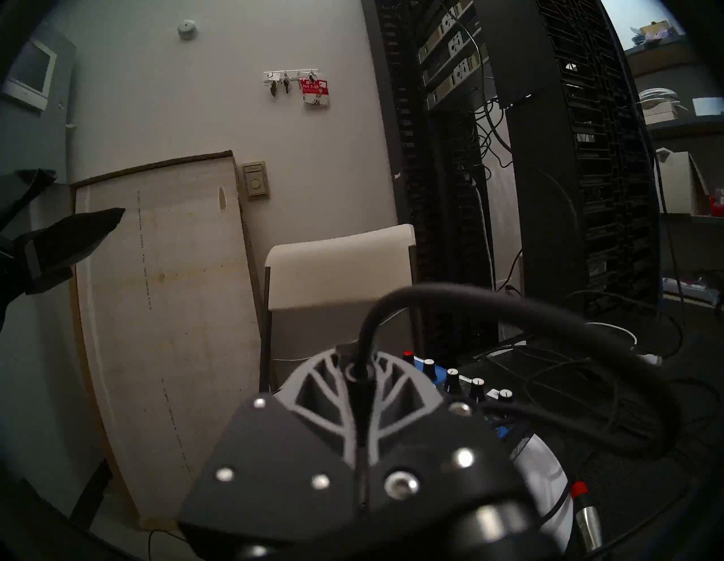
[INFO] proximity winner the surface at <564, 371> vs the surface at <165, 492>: The surface at <564, 371>
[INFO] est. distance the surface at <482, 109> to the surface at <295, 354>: 128 centimeters
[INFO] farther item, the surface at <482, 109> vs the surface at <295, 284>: The surface at <482, 109>
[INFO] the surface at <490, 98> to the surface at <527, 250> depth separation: 35 centimeters
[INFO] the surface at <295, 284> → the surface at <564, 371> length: 71 centimeters
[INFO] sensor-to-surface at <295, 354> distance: 111 centimeters
